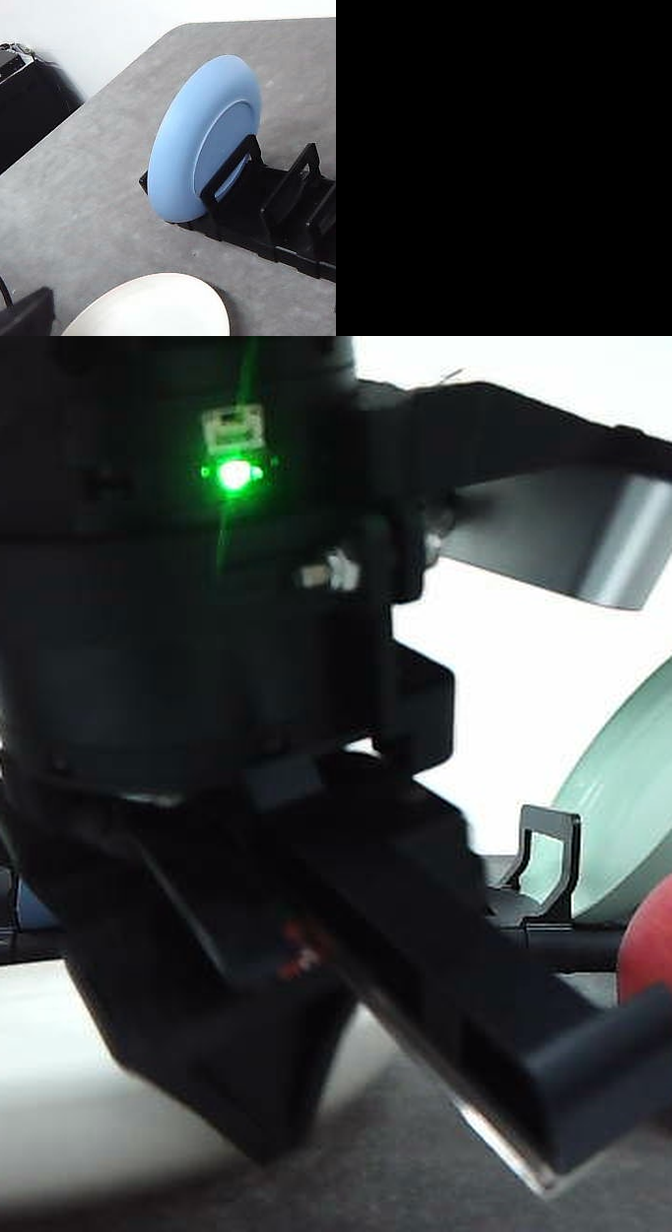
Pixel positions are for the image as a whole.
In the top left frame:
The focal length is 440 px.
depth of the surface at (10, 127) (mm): 1723
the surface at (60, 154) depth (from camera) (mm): 882
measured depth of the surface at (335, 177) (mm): 521
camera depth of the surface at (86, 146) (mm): 860
